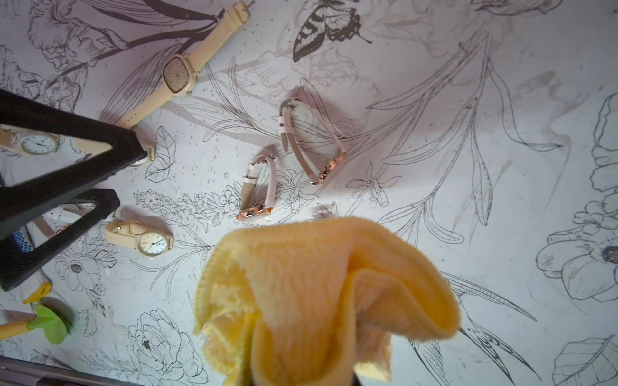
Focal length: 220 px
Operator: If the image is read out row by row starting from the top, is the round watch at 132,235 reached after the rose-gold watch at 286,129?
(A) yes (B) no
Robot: A
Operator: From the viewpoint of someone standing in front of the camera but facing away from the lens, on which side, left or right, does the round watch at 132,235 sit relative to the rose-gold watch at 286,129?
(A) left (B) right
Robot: A
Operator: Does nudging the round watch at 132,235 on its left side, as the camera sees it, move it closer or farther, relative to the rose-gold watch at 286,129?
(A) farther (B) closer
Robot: B
